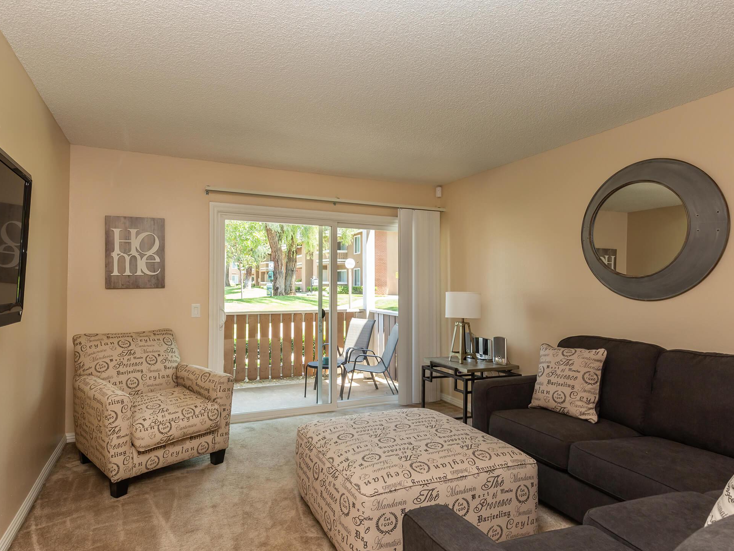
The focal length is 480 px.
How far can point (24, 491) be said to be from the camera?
9.23 ft

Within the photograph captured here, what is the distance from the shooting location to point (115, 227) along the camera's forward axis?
425cm

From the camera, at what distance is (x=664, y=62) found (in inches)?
94.9

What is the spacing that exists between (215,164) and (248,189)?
376 millimetres

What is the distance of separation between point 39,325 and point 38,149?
1097 millimetres

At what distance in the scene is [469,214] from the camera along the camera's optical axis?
5101 mm

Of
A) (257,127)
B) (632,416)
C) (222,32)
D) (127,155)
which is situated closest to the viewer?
(222,32)

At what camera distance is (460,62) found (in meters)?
2.49

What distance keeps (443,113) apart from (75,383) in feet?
10.5

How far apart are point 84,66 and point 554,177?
337 cm

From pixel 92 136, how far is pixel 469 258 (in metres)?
3.59

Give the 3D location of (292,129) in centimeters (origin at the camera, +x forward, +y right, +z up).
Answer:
(362, -55, 109)

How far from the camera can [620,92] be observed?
2.79 meters

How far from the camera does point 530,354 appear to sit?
13.7 feet

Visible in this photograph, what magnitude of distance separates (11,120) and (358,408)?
3.82m

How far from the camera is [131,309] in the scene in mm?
4332

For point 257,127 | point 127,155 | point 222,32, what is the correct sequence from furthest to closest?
point 127,155, point 257,127, point 222,32

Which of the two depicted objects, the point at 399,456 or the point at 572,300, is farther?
the point at 572,300

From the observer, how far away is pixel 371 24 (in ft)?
7.03

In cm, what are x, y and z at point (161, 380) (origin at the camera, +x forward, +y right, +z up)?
(392, -162, -84)

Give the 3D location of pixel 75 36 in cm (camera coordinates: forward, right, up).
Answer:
(235, -138, 113)

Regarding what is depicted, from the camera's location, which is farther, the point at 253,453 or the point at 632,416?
the point at 253,453
